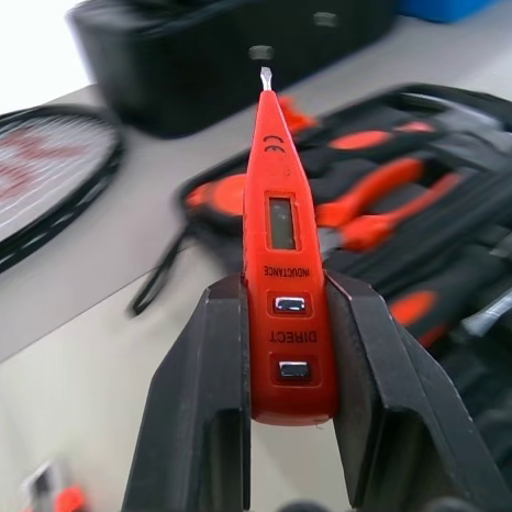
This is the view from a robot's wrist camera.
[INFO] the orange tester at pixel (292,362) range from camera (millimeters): 79
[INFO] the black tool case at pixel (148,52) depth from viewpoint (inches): 14.4
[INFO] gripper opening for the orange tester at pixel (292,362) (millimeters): 16
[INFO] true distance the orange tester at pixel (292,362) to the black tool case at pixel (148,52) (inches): 14.3
